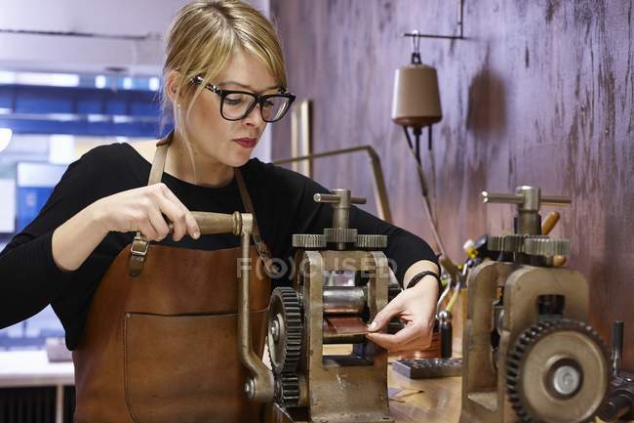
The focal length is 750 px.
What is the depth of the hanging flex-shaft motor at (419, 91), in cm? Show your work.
Opposite edges: (416, 63), (416, 126)
Actual span ≈ 21.5 cm
Span in pixels = 126 - 63 = 63 px
Distance from the camera = focal length × actual span / span in pixels = 750 × 21.5 / 63 = 256.0 cm
